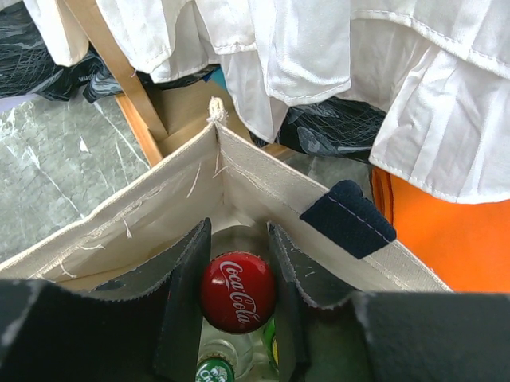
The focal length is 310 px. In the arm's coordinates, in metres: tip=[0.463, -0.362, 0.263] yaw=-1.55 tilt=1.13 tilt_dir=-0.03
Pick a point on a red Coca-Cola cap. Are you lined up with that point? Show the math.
Red Coca-Cola cap: at (237, 294)
Going straight down, the gripper lands at: (228, 253)
Offset right in the image: about -0.004 m
Offset up in the image: about -0.027 m
Image right, in the arm's axes = (cos(yaw), sin(yaw)) = (cos(-1.55), sin(-1.55)) = (0.021, -1.000)
Image up, in the arm's axes = (-sin(yaw), cos(yaw)) = (1.000, 0.021)
Move = offset right * image right + offset up * image up = -0.004 * (0.021, -1.000) + (-0.027) * (1.000, 0.021) = (-0.027, 0.003) m
Goal = tip + move = (0.463, -0.362) + (-0.027, 0.003) = (0.436, -0.359) m
Length of the move = sqrt((-0.027)^2 + 0.003^2) = 0.027 m
Lined up (within 0.02 m)? 0.027 >= 0.02, so no
